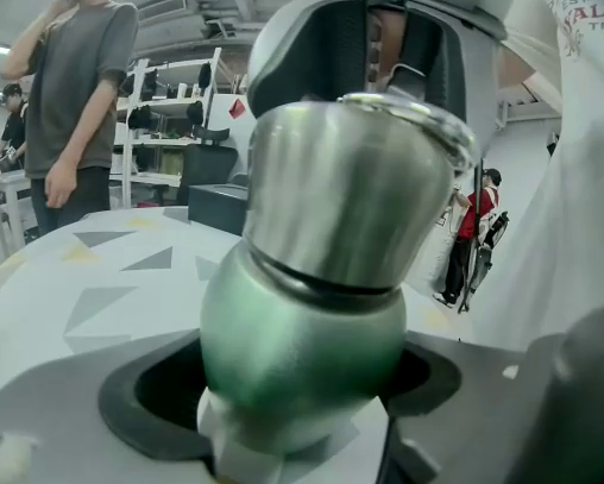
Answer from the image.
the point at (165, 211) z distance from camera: 13.3 inches
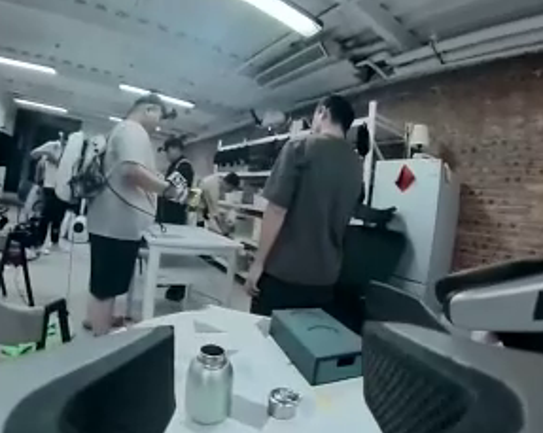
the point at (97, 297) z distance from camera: 58.5 inches
